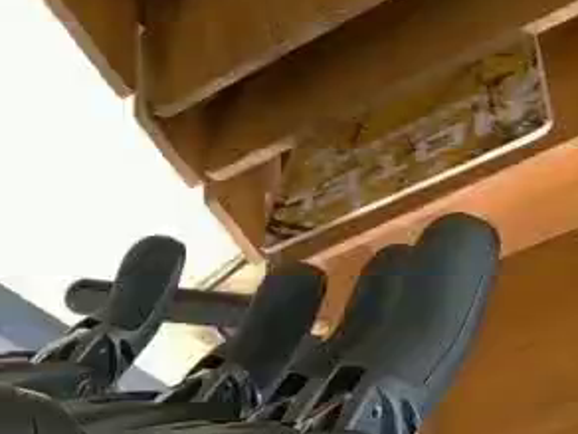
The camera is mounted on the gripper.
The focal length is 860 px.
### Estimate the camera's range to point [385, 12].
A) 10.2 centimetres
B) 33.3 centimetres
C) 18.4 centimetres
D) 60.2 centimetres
C) 18.4 centimetres

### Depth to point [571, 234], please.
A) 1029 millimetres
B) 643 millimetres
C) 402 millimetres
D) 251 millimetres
D) 251 millimetres

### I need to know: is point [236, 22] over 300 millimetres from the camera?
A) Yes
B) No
B) No

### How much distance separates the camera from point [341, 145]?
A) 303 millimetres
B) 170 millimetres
B) 170 millimetres

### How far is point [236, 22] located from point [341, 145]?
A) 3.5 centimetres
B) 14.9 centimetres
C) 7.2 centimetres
A) 3.5 centimetres

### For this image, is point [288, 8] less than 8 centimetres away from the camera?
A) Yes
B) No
B) No

